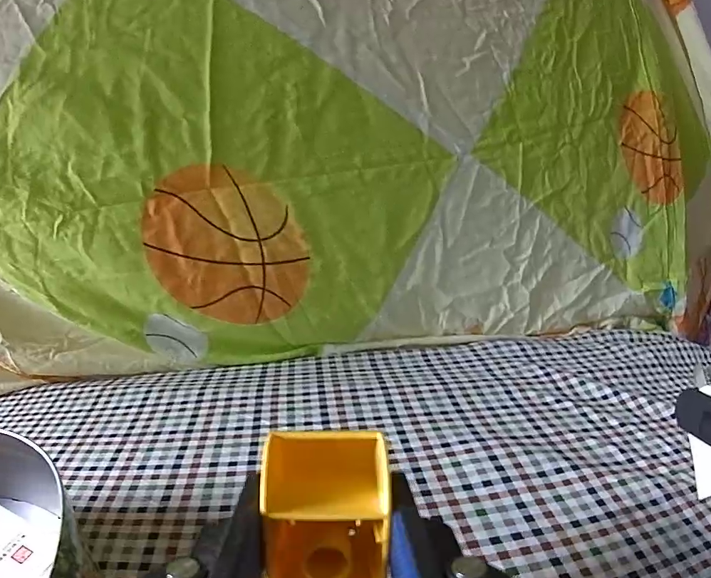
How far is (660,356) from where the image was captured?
421 millimetres

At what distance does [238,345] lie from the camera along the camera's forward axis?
43.2cm

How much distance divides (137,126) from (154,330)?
0.204m

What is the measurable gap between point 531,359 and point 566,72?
0.344 m

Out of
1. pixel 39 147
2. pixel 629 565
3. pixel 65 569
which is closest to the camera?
pixel 65 569

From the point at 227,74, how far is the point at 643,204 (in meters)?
0.516

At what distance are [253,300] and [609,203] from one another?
0.442 metres

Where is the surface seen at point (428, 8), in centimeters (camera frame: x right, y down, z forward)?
(7.9, -29.8, 38.5)

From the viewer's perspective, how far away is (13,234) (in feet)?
1.090

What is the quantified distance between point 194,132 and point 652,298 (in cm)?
59.4

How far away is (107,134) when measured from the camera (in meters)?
0.335

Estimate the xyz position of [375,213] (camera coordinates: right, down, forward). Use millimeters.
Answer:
(19, -74, 419)

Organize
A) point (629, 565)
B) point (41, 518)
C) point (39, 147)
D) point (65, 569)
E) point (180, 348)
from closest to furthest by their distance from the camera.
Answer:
point (65, 569) < point (629, 565) < point (41, 518) < point (39, 147) < point (180, 348)

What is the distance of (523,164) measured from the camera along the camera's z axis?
0.445m

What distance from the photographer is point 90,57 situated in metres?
0.314

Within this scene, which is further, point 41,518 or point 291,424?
point 291,424

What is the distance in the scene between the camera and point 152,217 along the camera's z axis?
36.7cm

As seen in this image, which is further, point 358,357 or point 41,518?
point 358,357

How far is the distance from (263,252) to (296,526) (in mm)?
328

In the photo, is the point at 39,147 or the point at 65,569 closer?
the point at 65,569

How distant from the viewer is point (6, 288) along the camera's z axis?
35.0 centimetres

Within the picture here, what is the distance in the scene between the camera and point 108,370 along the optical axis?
0.412 meters

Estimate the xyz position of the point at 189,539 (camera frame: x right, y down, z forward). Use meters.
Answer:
(-0.093, 0.137, 0.200)
